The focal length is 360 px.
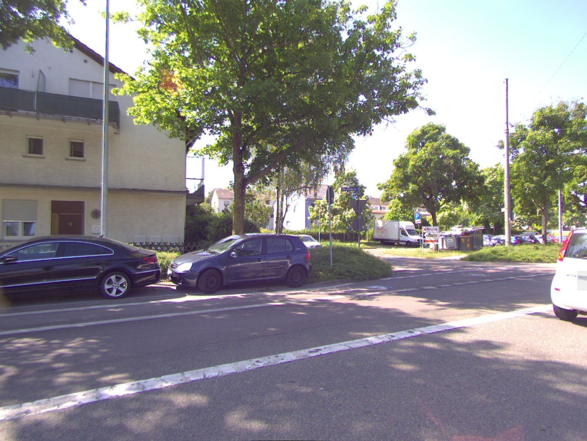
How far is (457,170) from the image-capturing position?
2759 cm

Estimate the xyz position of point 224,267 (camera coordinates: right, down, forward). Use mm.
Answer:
(-1808, 1183, 9473)

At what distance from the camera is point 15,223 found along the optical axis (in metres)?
15.6

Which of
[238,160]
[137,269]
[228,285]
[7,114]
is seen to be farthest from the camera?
[7,114]

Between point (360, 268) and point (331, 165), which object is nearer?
point (360, 268)

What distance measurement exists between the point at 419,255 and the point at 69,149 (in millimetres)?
20378

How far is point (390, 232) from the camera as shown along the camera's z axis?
4644 centimetres

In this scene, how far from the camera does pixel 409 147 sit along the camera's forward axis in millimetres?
27871

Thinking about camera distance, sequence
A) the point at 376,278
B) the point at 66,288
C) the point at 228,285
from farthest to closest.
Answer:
the point at 376,278 > the point at 228,285 > the point at 66,288

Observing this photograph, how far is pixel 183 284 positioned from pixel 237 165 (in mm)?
4877

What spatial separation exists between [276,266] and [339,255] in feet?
12.9

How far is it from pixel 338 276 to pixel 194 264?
4.71m

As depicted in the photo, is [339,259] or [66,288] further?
[339,259]

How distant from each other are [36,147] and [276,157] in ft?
44.4

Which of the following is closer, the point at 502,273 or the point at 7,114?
the point at 502,273

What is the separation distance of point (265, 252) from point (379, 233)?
40.1m

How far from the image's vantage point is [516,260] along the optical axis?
18932mm

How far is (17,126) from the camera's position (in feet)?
51.2

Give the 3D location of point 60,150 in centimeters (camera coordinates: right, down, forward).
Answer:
(-1055, -303, 1624)

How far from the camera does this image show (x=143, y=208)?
57.8ft

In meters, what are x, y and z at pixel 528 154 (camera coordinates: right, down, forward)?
(14.51, -3.92, 22.54)

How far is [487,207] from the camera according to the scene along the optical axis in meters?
60.6

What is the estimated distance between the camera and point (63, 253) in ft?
25.5
